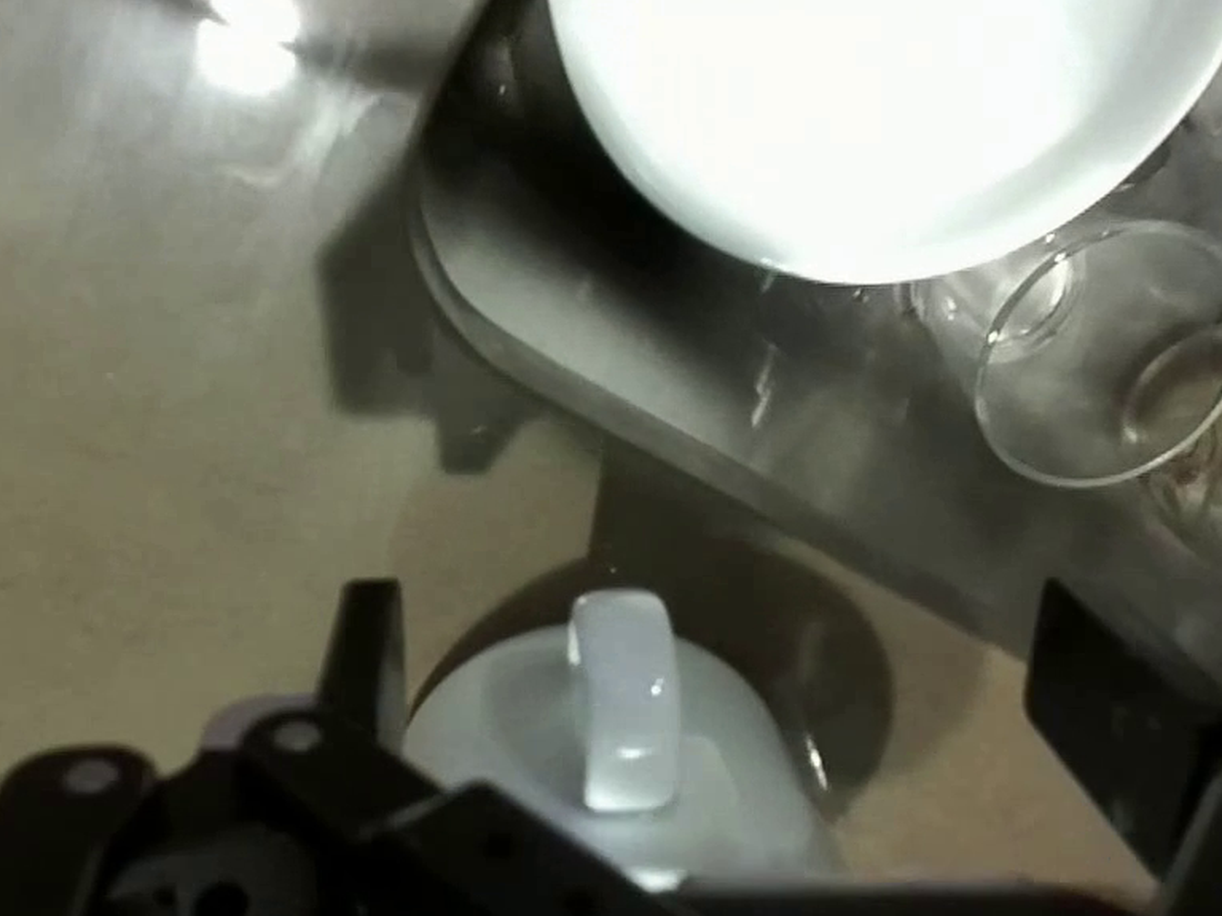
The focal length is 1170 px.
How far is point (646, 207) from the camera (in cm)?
31.3
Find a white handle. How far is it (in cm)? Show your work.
Pixel: (622, 638)
Edges: (616, 590), (638, 811)
Apparent span = sqrt((638 - 616)^2 + (811 - 590)^2) = 222 px
Real span: about 3.1 cm
Distance = focal length * real span / apparent span = 1170 * 3.1 / 222 = 16.3 cm
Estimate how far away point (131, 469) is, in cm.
20.6
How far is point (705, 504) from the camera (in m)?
0.21
